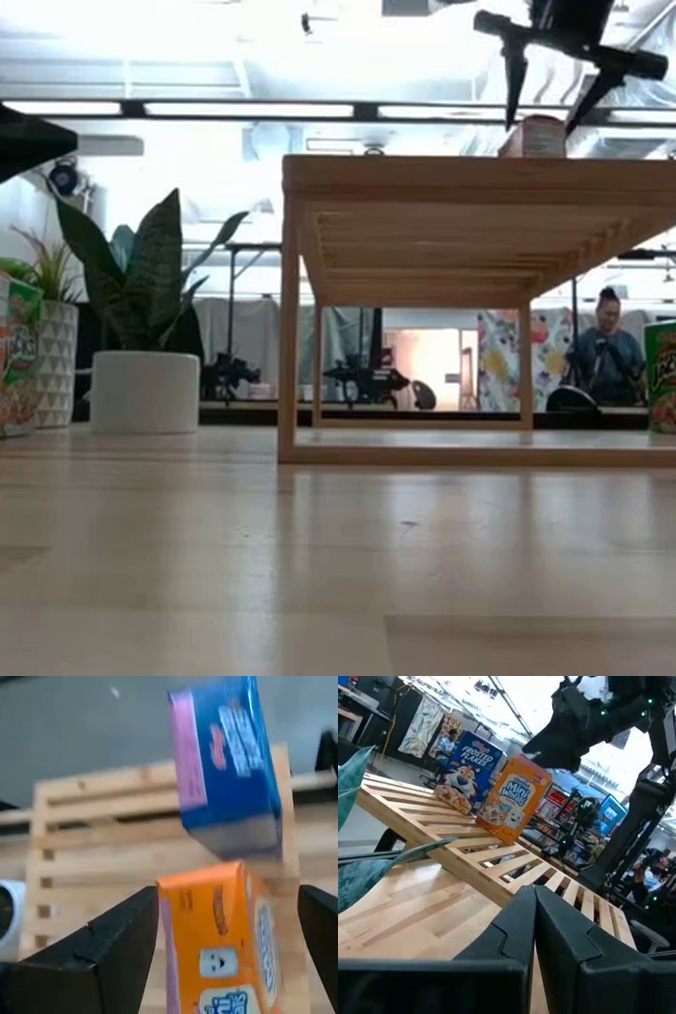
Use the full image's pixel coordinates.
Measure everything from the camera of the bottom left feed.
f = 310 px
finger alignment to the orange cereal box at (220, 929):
0.2 in left, 0.4 in down
